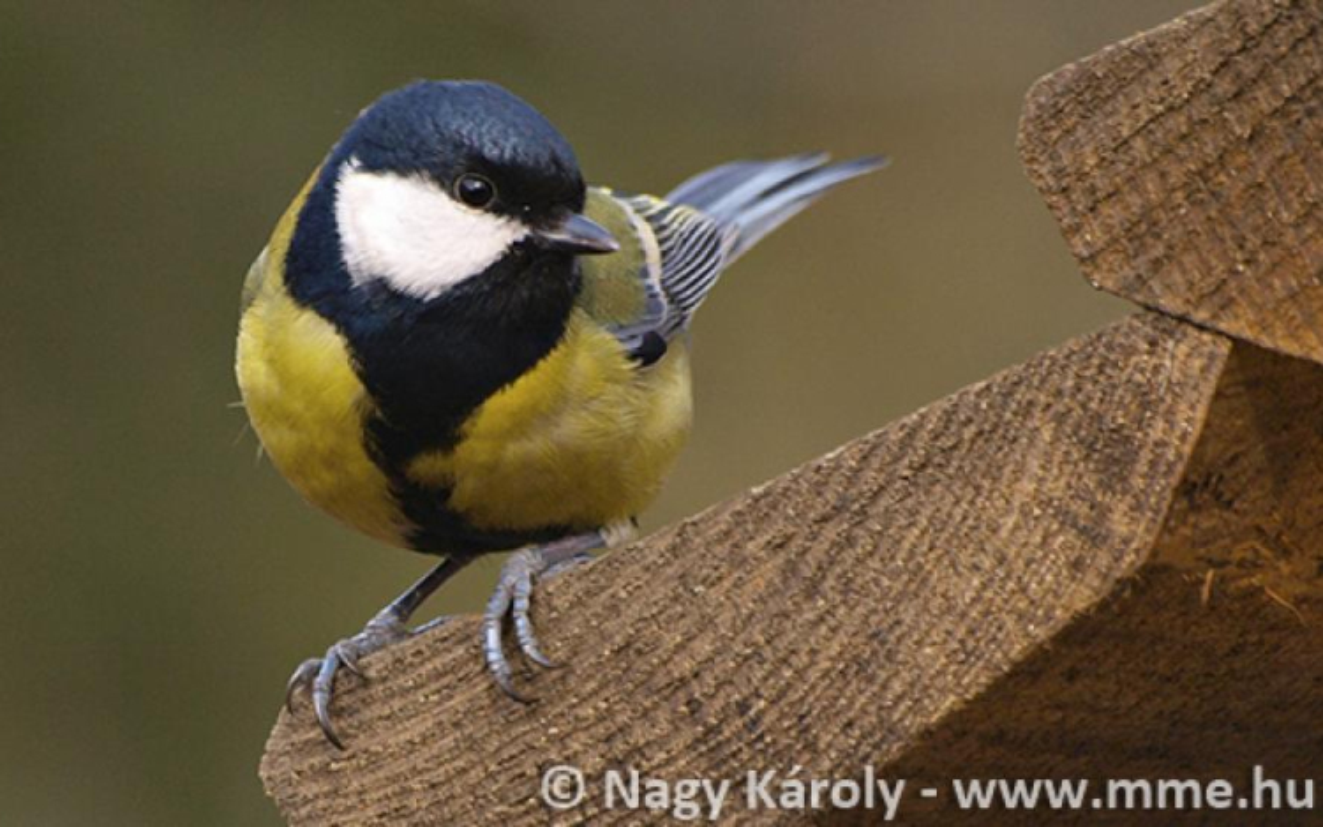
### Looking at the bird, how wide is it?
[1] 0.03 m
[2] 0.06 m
2

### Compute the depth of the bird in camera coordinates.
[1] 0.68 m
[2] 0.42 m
2

